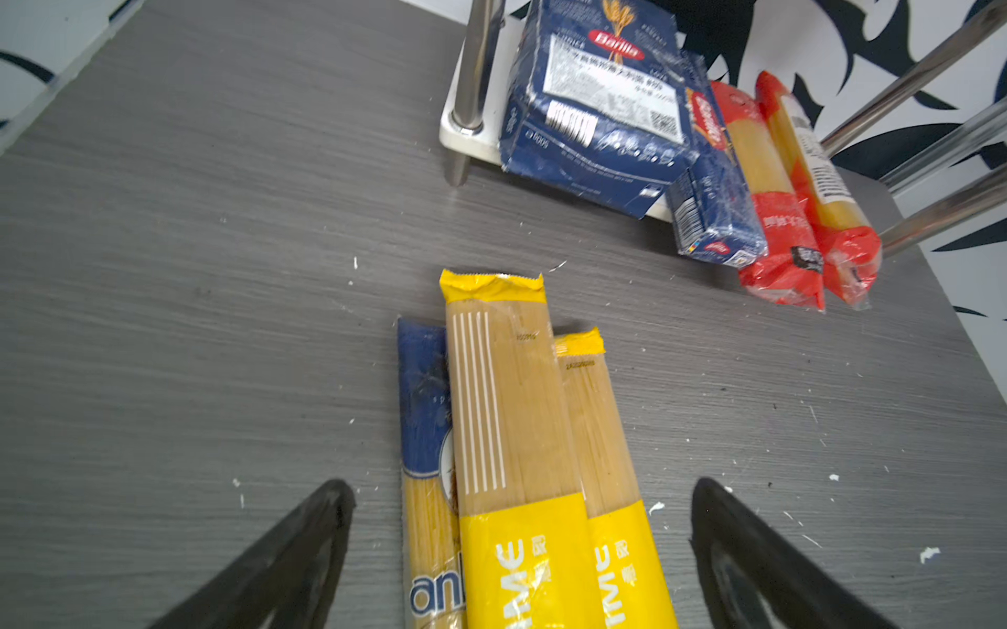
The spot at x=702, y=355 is 0.0 cm above the table.
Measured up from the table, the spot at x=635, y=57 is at 13.5 cm.
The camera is 27.8 cm above the table.
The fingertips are 17.6 cm off the table.
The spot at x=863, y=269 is 10.1 cm above the table.
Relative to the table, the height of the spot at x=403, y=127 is 0.0 cm.
